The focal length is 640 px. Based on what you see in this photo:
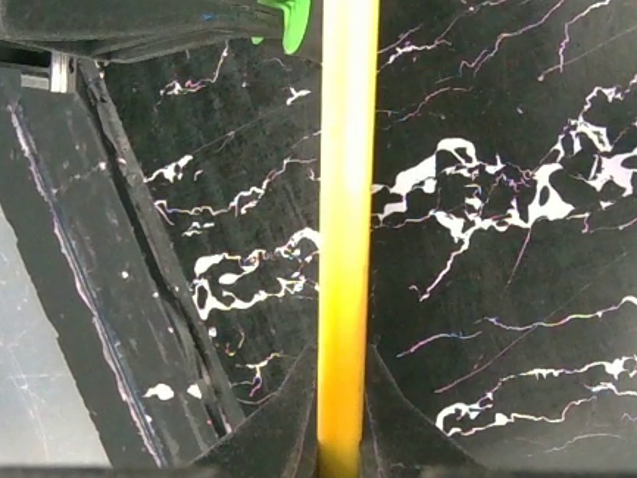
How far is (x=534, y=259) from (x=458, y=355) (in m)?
0.070

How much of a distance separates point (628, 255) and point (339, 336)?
264mm

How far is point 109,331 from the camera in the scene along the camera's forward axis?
485mm

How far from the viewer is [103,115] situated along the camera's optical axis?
44.2cm

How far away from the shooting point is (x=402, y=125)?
0.340 m

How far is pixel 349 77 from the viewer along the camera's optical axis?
0.072m

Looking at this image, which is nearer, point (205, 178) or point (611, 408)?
point (611, 408)

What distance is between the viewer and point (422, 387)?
36.5 centimetres

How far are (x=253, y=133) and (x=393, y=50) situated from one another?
99 millimetres

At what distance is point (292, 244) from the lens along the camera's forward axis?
388mm

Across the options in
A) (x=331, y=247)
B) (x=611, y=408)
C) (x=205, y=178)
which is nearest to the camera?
(x=331, y=247)

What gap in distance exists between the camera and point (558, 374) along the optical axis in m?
0.326

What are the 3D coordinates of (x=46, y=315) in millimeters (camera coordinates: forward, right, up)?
(513, -216, -61)

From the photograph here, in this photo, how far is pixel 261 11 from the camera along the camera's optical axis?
218mm

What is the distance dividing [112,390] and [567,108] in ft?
1.256

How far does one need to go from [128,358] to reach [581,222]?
338 mm

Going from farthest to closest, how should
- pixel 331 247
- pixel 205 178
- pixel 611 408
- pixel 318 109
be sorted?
1. pixel 205 178
2. pixel 318 109
3. pixel 611 408
4. pixel 331 247

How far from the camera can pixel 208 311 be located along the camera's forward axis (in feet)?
1.421

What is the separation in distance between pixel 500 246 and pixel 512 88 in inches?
3.10

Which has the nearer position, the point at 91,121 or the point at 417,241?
the point at 417,241

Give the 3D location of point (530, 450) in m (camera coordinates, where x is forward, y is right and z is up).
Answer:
(0.342, 0.117, -0.117)

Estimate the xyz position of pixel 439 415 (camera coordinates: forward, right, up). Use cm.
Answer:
(36.4, 7.0, -10.3)
